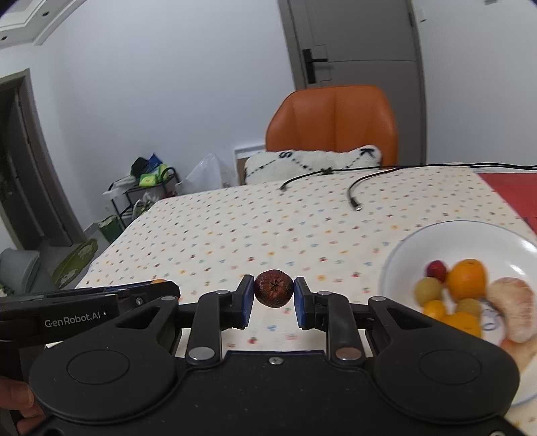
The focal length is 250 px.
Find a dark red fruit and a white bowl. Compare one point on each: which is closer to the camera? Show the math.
Dark red fruit: at (273, 286), depth ≈ 12.4 cm
White bowl: at (478, 235), depth ≈ 20.6 cm
Compare the depths: 12.4 < 20.6
Closer: dark red fruit
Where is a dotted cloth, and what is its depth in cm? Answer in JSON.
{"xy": [202, 241], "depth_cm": 36.2}
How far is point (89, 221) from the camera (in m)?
2.218
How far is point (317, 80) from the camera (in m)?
1.393
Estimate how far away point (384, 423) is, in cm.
3.3
